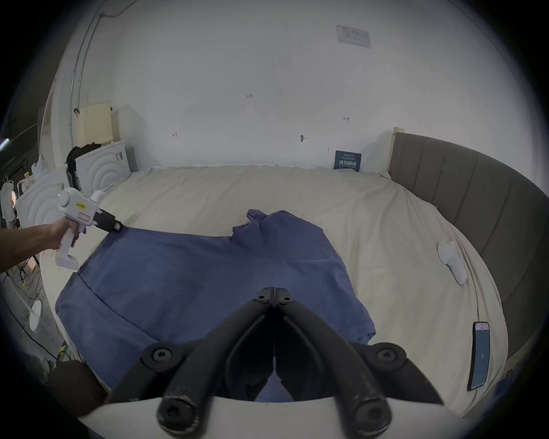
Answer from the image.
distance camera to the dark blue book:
957 mm
